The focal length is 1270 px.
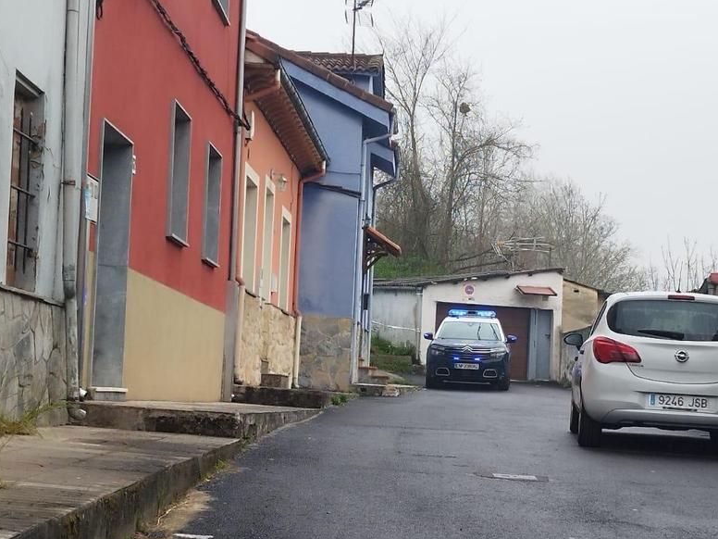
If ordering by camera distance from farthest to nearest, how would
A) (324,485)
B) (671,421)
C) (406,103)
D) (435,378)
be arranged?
(406,103) > (435,378) > (671,421) > (324,485)

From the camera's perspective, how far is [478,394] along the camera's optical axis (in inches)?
1072

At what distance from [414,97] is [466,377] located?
2279cm

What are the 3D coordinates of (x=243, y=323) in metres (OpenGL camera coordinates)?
(-1.67, -0.79, -18.51)

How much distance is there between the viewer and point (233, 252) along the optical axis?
1689cm

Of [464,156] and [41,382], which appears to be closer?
[41,382]

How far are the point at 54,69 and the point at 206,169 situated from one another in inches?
233

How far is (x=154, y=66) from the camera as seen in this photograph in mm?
12160

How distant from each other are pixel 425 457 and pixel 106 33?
4.24 metres

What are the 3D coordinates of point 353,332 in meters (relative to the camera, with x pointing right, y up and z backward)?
(-0.11, -1.33, -27.16)

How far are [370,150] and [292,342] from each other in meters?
7.37

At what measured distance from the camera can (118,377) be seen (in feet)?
36.5

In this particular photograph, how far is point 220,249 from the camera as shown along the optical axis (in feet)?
53.9

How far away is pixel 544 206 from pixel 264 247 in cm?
4474

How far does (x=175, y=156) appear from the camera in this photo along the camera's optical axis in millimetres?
14095

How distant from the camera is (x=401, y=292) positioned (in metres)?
45.5

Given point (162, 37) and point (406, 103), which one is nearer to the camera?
point (162, 37)

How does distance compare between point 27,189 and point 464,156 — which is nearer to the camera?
point 27,189

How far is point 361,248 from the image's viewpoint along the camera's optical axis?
31.0 meters

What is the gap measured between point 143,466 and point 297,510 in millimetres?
849

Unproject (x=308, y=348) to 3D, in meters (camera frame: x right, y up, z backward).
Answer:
(-1.06, -1.67, -26.85)

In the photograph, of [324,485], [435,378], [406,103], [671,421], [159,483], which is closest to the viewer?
[159,483]

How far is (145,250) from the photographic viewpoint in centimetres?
1216
